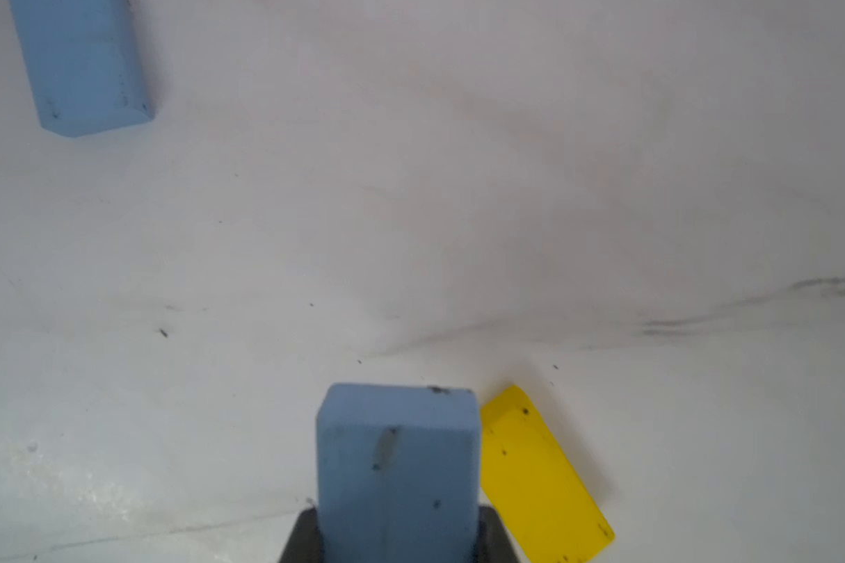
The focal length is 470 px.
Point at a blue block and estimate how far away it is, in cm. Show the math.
Position in the image: (396, 438)
Opposite edges: (323, 547), (474, 547)
Apparent span = 474 - 323 = 151 px
Physical span: about 2.6 cm
Distance = focal length * physical span / apparent span = 470 * 2.6 / 151 = 8.1 cm
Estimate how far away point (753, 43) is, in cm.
18.1
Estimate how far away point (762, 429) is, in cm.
18.9
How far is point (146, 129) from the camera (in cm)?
15.7
